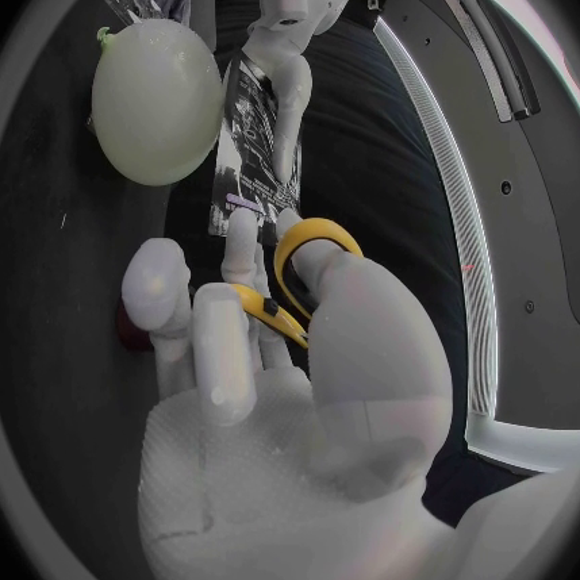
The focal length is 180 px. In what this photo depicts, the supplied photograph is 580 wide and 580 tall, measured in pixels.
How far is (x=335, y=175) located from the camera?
0.823 metres

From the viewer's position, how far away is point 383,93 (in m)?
1.044

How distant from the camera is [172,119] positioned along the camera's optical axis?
0.124 metres

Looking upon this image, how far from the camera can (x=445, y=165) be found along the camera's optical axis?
3.314 ft

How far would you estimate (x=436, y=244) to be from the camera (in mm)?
973

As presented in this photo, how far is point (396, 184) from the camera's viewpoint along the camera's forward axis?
0.936 metres

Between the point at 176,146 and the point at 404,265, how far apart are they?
105.4cm

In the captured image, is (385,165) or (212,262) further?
(385,165)

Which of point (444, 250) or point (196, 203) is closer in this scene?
point (196, 203)

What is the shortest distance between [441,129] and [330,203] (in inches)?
51.25

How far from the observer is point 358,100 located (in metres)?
0.949

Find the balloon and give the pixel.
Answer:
(153, 99)

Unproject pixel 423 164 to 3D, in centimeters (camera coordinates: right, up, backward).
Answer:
(103.3, 77.3, -104.8)

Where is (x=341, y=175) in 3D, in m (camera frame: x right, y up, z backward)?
(0.259, 0.466, -0.831)

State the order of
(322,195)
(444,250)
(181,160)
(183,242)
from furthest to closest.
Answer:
(444,250) > (322,195) > (183,242) > (181,160)

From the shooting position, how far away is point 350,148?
2.856 feet

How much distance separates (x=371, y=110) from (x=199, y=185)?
1206 mm

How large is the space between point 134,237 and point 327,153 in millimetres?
894
